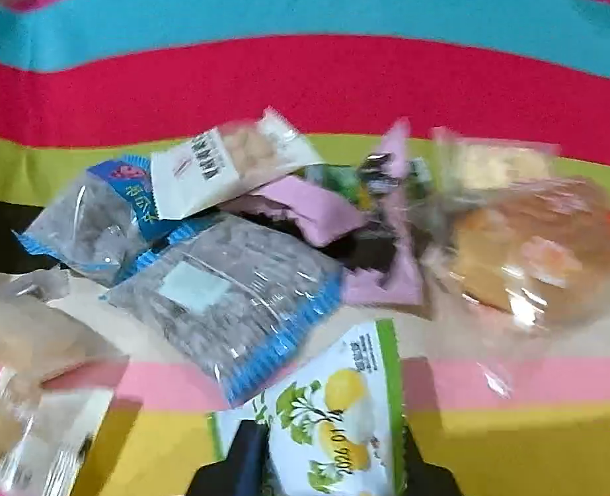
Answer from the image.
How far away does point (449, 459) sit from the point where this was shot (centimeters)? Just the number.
11.4
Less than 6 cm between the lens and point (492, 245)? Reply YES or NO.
NO
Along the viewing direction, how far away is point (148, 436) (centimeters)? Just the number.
12.6
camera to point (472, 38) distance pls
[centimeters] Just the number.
21.2
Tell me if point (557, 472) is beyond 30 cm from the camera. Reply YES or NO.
NO
